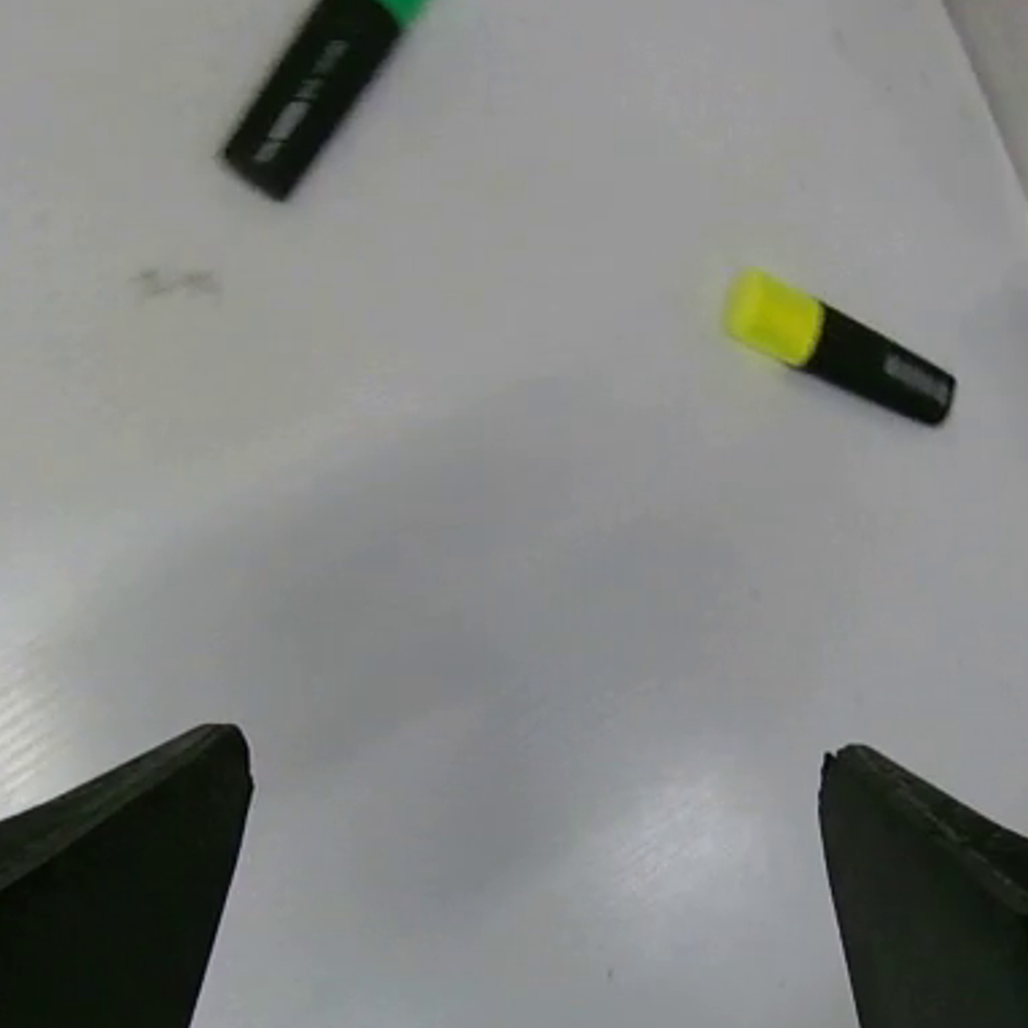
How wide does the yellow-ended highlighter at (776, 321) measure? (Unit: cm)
2.5
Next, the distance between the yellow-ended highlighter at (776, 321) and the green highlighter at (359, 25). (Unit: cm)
17.5
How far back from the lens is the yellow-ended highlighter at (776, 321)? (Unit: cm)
39.5
